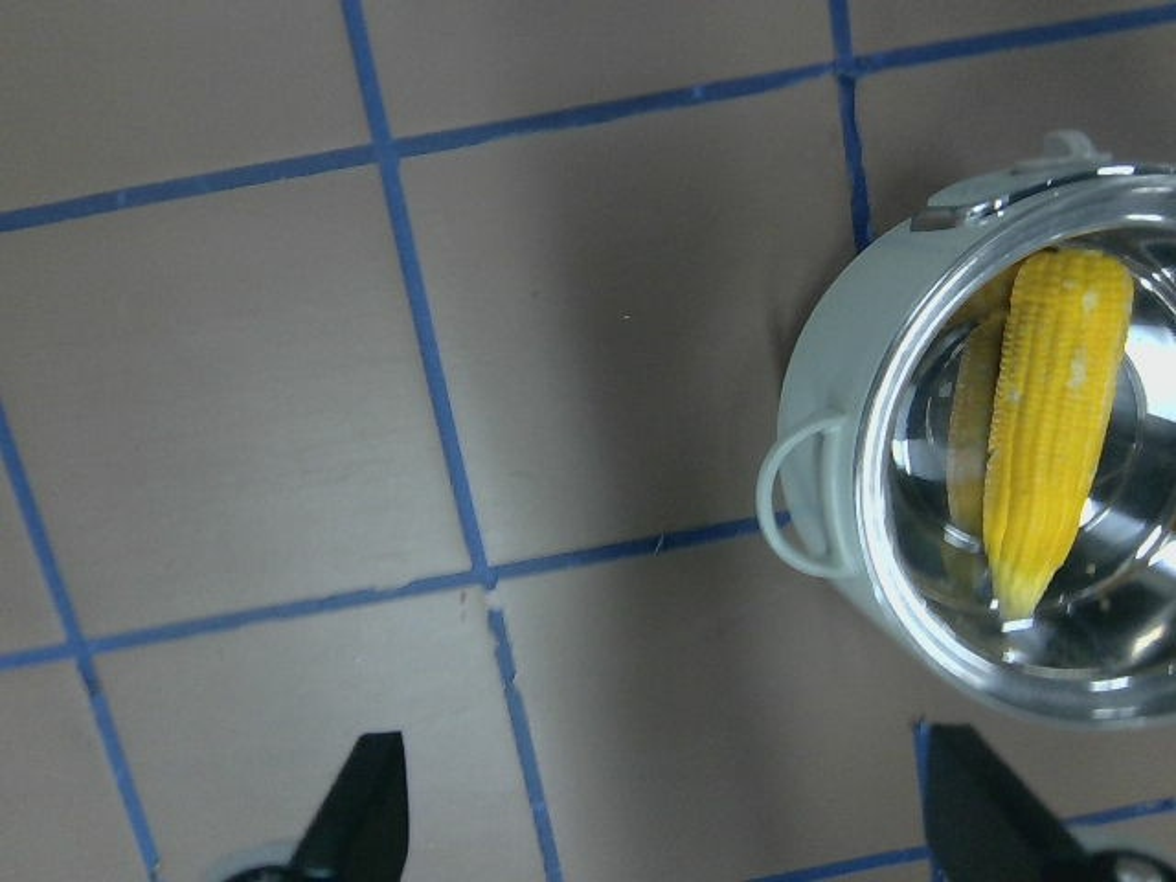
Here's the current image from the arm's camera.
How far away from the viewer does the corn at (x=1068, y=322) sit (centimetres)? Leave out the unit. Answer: 38.9
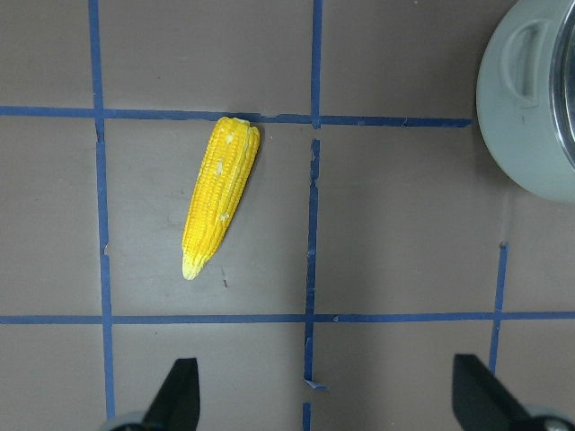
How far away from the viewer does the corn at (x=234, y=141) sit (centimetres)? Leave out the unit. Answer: 43.2
